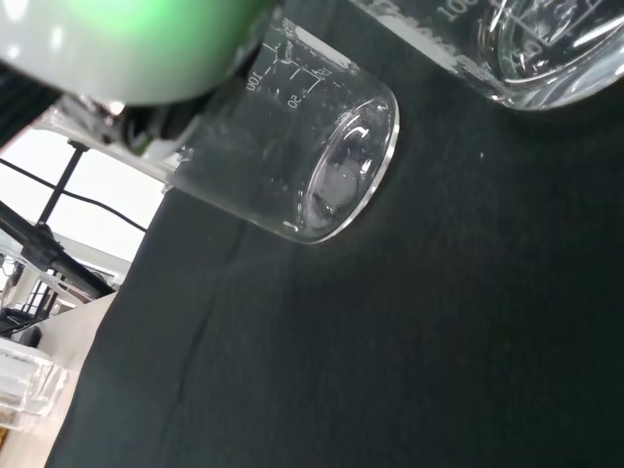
Q1. How far apart are the spot at (361, 163) and the spot at (137, 414) in real space, point to point?
A1. About 18.6 centimeters.

Q2. How far apart are the spot at (550, 418) and the spot at (298, 374) in real space, point to point?
A2. About 9.0 centimeters.

Q3. How far apart are the spot at (481, 115) and the spot at (502, 113) in real space, point to point?
A3. About 0.8 centimeters.

Q4. Of the spot at (298, 374) and the spot at (502, 113), which lies nearer to the camera?
A4. The spot at (502, 113).

Q5. Can you tell me whether the spot at (361, 163) or the spot at (495, 389) is closer to the camera?
A5. The spot at (495, 389).

Q6. Looking at this photo, what's the depth of the spot at (137, 414)?
A6. About 29.8 centimeters.

Q7. From the camera's viewpoint, is the spot at (550, 418) closer in than the spot at (481, 115)? Return a boolean.
A7. True

